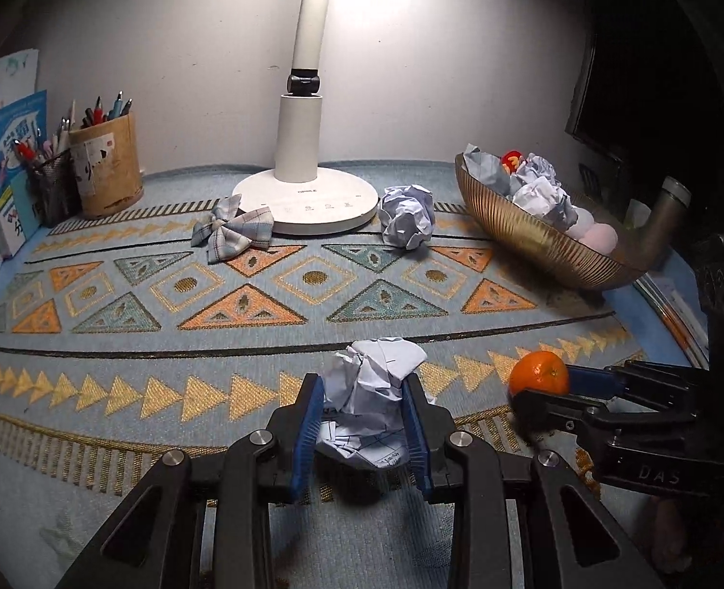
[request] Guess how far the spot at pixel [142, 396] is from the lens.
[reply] Approximately 12.4cm.
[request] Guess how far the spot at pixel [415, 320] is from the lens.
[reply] Approximately 20.2cm.
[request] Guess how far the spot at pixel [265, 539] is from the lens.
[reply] Approximately 4.5cm.
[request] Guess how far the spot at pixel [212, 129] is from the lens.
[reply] Approximately 31.2cm.
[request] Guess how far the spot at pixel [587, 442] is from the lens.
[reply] Approximately 9.1cm.
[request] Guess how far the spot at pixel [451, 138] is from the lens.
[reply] Approximately 38.9cm.
